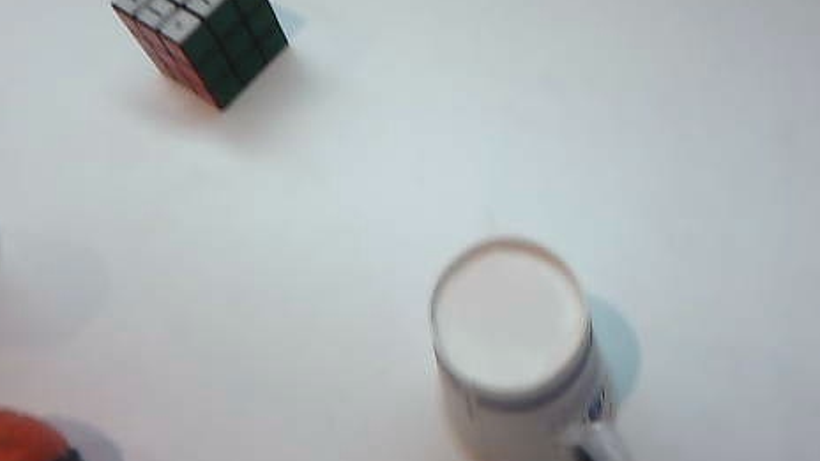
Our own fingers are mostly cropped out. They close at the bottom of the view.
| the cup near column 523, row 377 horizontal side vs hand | right |
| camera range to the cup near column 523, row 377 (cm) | 26.6 |
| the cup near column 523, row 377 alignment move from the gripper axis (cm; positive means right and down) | (4.5, 12.3) |
